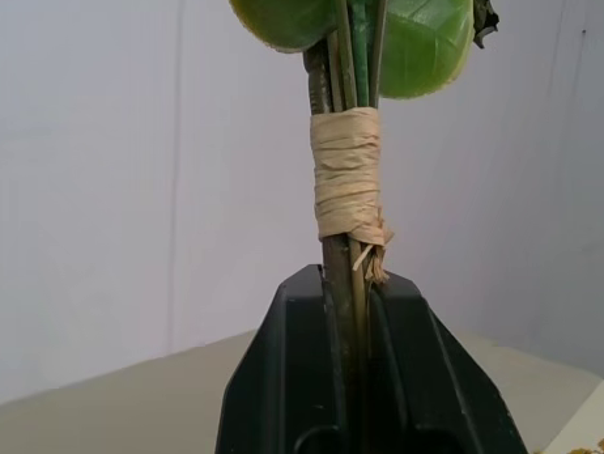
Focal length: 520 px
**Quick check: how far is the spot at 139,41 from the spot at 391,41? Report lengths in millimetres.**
493 millimeters

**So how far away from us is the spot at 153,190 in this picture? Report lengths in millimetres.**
573 millimeters

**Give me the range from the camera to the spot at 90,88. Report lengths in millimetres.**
501 millimeters

